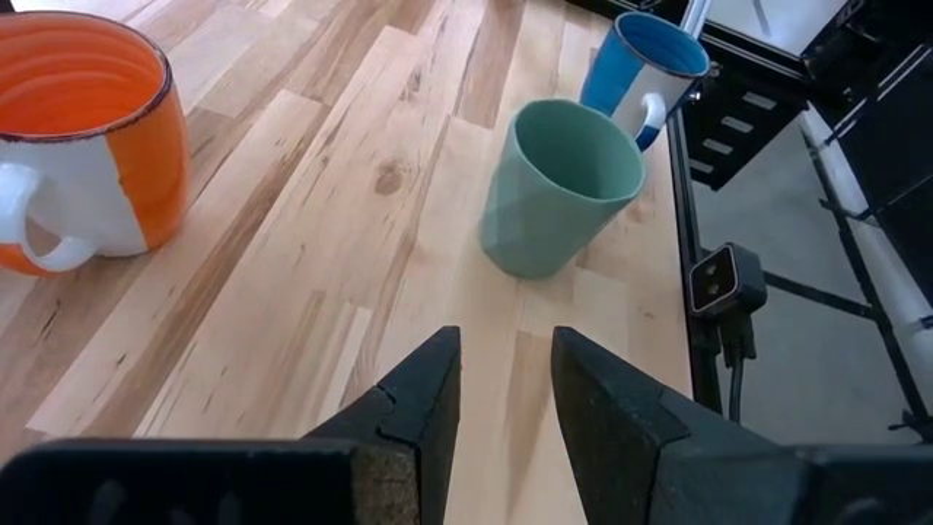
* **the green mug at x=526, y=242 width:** 78 mm
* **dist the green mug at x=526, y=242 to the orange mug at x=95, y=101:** 257 mm
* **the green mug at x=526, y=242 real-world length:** 122 mm
